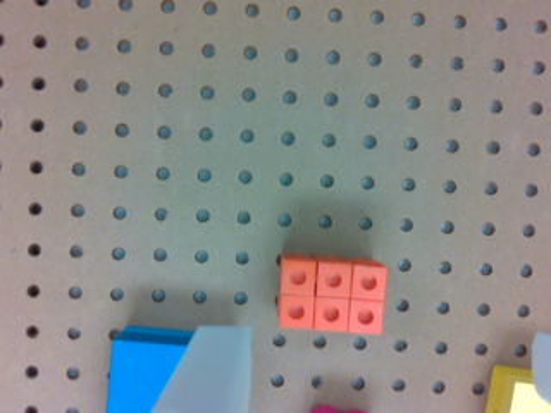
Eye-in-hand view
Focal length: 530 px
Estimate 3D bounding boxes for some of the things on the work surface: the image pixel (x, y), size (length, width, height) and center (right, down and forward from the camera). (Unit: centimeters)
orange cube block: [334, 272]; [1.9, 1.8, 3.8]; [3.1, 3.8, 30.3] cm

